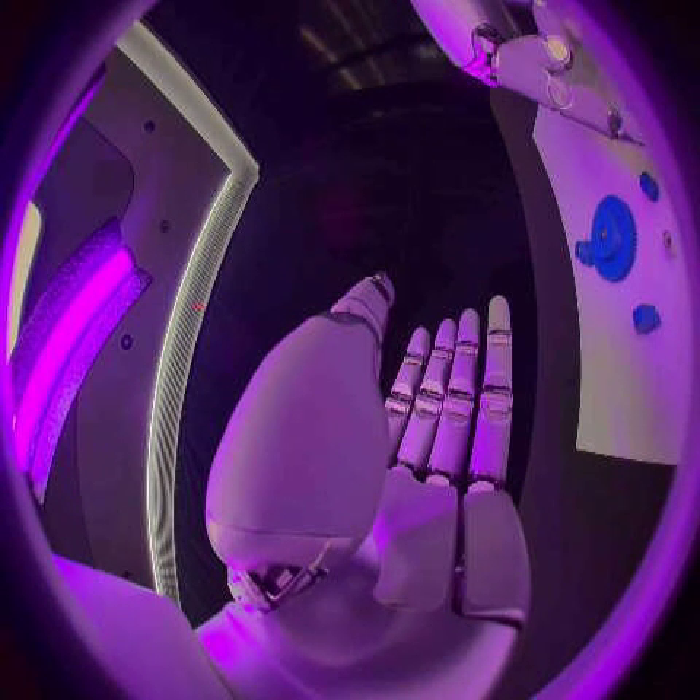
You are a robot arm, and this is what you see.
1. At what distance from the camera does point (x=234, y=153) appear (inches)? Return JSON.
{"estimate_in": 46.9}
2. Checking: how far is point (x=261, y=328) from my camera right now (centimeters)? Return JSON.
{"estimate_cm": 85.7}
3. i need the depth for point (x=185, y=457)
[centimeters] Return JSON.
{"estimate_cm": 88.7}
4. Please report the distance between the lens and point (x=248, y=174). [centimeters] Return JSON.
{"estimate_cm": 132.2}
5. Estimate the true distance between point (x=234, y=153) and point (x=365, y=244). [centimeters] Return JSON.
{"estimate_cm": 153.5}
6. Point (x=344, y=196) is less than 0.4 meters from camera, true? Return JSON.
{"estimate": false}
